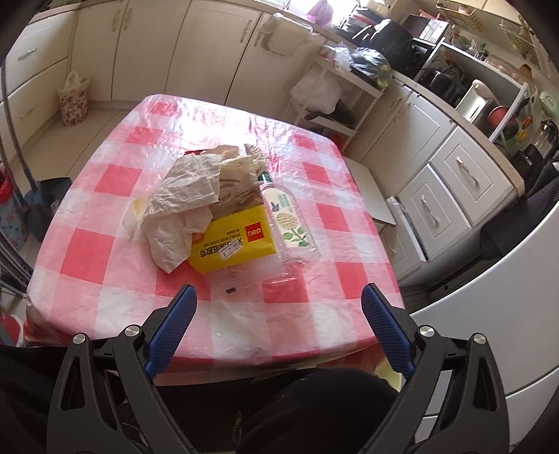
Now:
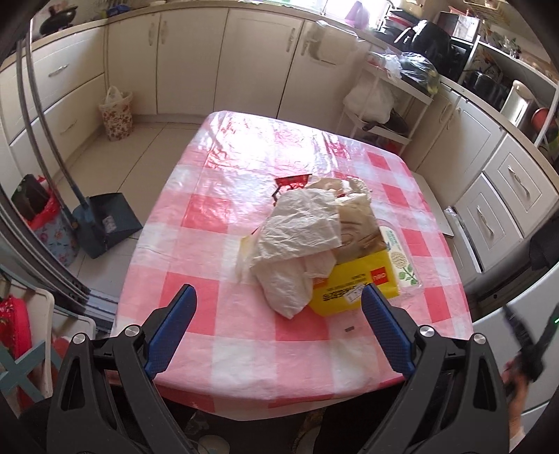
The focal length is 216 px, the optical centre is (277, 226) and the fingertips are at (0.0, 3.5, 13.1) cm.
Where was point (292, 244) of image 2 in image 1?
[174, 200]
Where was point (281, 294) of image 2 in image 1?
[161, 247]
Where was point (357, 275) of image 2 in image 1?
[232, 231]
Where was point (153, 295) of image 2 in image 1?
[62, 248]
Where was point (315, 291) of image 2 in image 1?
[194, 246]
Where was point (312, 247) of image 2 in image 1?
[190, 202]
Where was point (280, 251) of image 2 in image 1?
[163, 207]
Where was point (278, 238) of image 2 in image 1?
[164, 196]
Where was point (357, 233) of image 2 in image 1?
[235, 189]
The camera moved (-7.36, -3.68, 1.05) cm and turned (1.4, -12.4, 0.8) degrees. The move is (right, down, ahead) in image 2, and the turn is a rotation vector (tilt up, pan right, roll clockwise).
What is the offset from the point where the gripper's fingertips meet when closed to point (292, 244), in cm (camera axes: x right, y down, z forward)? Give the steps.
Match in image 1: (174, 200)
Lens distortion: too large to triangulate
Depth by eye ≈ 20.6 cm
Right of the camera = (x - centre x) * depth / focal length = (292 - 277) * 20.6 / 216 = 1.4 cm
Down from the camera = (y - centre y) * depth / focal length = (244 - 226) * 20.6 / 216 = 1.7 cm
From the fingertips = (right, down, depth) - fingertips = (1.4, 1.7, 20.6) - (0.0, 3.5, 13.1) = (1.4, -1.8, 7.5) cm
Between the fingers? no
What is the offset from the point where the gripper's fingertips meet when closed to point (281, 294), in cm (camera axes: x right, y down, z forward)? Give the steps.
Match in image 1: (161, 247)
Lens distortion: too large to triangulate
Depth by eye ≈ 19.7 cm
Right of the camera ≈ 0.4 cm
Down from the camera ≈ 6.4 cm
From the fingertips = (right, down, depth) - fingertips = (0.4, 6.4, 19.7) - (0.0, 3.5, 13.1) = (0.4, 2.9, 6.6) cm
Between the fingers? no
